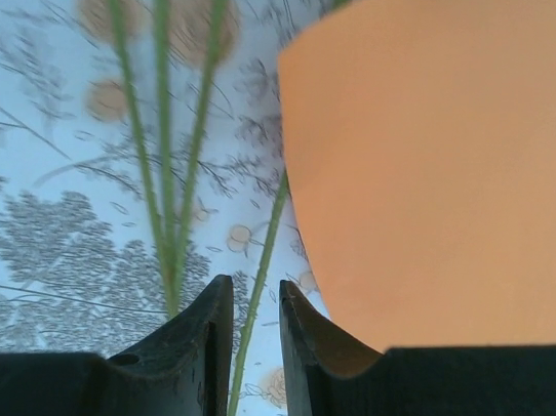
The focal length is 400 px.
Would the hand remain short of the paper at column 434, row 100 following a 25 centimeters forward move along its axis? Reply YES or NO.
NO
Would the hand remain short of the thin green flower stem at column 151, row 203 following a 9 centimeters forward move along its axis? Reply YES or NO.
NO
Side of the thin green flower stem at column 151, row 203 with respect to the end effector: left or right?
left
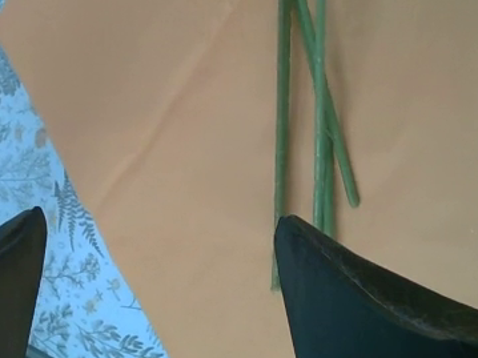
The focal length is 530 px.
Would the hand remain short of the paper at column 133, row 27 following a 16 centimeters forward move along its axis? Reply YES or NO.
YES
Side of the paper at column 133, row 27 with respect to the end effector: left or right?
left
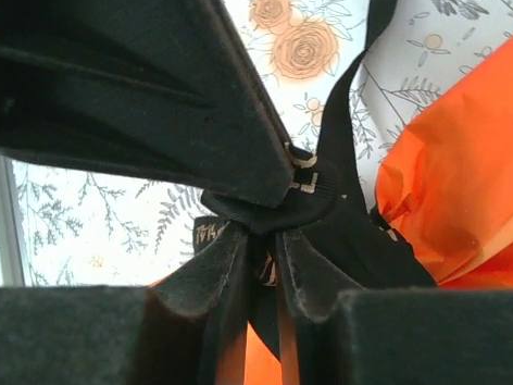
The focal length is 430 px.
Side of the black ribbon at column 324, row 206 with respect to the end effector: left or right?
right
